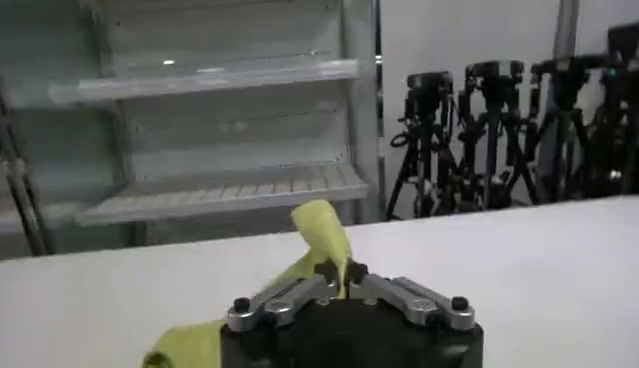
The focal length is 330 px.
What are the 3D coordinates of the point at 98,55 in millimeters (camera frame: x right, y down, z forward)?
(-819, -489, 1204)

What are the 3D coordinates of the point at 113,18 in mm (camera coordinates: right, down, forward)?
(-759, -621, 1197)

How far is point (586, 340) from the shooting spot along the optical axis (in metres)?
0.297

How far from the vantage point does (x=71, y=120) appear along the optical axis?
103.3cm

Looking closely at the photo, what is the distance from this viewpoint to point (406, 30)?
4.730 ft

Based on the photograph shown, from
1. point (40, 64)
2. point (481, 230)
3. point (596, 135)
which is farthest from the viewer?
point (596, 135)

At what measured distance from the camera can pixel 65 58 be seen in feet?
3.373

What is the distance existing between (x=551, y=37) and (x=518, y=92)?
0.535m

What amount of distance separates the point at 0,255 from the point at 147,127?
2.054ft

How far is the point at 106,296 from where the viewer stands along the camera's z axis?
434 mm

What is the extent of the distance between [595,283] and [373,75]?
0.662 m

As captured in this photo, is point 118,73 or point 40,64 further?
point 118,73

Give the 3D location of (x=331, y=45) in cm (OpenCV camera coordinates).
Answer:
(4.5, -55.9, 129.1)

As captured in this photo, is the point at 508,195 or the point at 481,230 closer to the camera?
the point at 481,230

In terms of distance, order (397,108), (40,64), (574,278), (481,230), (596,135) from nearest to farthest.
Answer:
(574,278)
(481,230)
(40,64)
(596,135)
(397,108)

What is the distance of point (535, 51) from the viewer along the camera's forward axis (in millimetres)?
1540

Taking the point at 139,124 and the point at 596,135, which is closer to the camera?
the point at 596,135

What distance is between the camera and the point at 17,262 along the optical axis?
55.7 centimetres

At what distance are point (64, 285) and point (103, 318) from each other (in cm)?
13.8

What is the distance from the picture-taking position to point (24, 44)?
2.892 ft

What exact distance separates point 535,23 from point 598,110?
0.659 metres

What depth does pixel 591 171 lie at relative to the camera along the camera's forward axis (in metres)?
1.131

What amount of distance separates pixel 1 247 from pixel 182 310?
1087 millimetres
